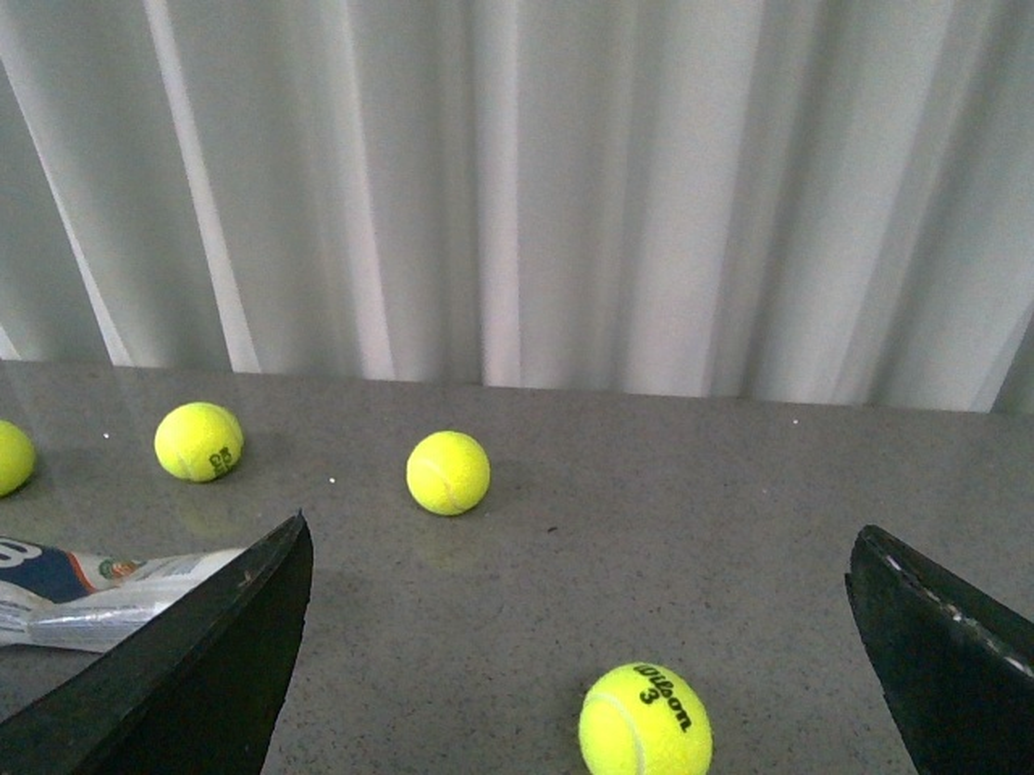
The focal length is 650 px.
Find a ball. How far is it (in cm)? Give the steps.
Location: (643, 722)
Edge pixels: (580, 718), (706, 718)
Span in the image = 706 - 580 = 126 px
Real span ~ 6.2 cm
Depth = focal length * real span / span in the image = 650 * 6.2 / 126 = 32.0 cm
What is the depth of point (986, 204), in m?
0.601
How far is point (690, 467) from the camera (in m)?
0.591
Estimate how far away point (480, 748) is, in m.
0.353
